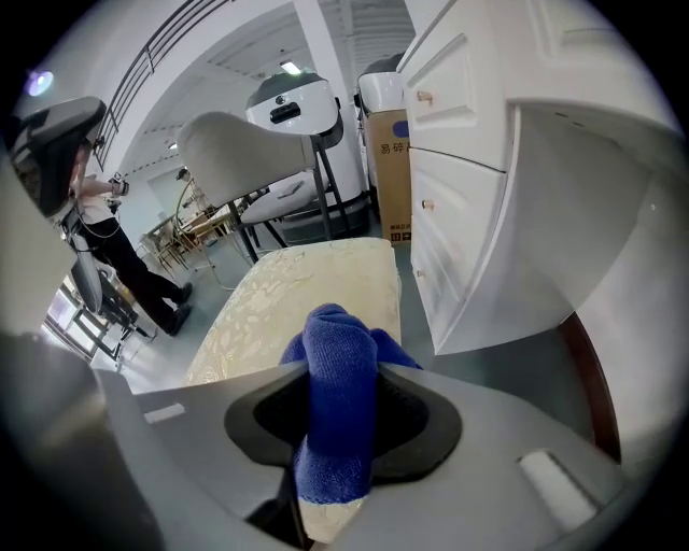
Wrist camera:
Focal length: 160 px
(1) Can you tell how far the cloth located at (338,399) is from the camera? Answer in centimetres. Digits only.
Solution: 7.0
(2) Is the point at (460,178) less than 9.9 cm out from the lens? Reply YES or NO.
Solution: NO
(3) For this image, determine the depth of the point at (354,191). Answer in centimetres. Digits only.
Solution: 96.7
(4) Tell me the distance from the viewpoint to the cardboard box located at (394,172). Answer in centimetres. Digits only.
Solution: 64.3
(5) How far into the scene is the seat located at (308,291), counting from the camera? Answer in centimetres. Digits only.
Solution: 18.3
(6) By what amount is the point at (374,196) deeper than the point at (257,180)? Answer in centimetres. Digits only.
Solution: 73.5
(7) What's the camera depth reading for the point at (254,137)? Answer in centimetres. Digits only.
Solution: 31.3
